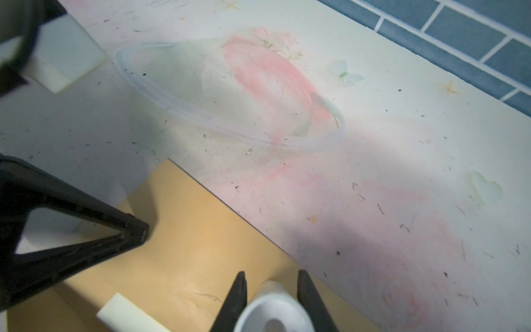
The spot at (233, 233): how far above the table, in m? 0.000 m.
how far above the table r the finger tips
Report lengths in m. 0.057 m.
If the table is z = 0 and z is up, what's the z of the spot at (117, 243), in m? 0.021 m.
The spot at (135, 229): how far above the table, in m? 0.016 m.
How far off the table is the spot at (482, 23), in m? 0.044 m.
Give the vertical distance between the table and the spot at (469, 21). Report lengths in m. 0.041 m.
